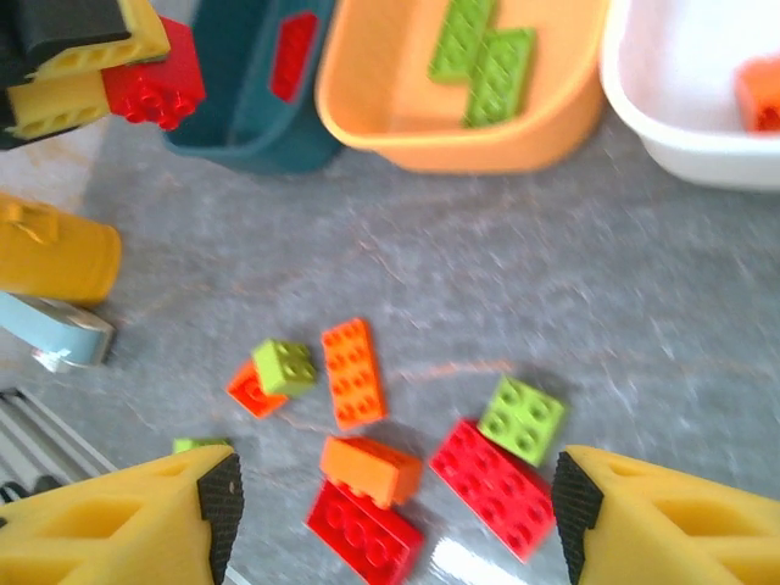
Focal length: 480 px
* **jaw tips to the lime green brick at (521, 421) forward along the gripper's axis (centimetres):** 11.0
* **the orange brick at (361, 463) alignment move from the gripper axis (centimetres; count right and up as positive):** (-1.9, -12.5)
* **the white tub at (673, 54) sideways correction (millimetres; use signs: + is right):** 144
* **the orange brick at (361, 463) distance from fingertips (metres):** 0.175
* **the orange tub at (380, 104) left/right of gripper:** left
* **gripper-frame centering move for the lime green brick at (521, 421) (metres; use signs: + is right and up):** (0.060, -0.085)
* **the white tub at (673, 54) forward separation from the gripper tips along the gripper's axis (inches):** 8.0
